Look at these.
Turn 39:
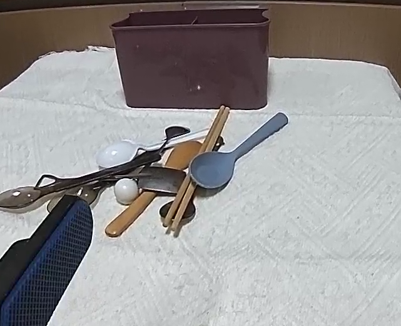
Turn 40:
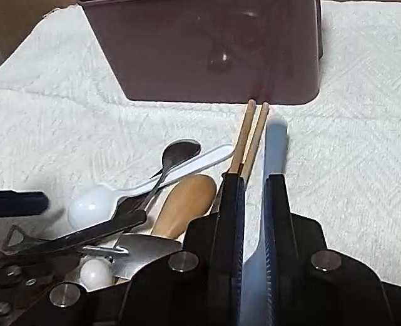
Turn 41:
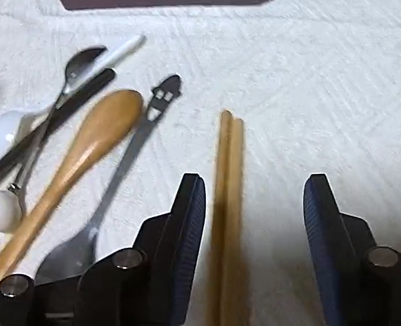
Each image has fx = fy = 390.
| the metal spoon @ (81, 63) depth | 24.0 centimetres. |
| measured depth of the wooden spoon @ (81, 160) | 19.6 centimetres. |
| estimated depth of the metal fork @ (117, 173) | 19.3 centimetres. |
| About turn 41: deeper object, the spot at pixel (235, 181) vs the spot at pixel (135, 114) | The spot at pixel (135, 114). |
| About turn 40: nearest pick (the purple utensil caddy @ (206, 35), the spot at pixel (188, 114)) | The purple utensil caddy @ (206, 35). |
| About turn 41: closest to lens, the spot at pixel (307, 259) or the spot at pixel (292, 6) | The spot at pixel (307, 259). |
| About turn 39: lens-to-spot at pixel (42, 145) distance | 42.1 centimetres. |
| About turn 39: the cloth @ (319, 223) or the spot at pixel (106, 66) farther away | The spot at pixel (106, 66). |
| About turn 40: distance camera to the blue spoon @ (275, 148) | 26.0 centimetres. |
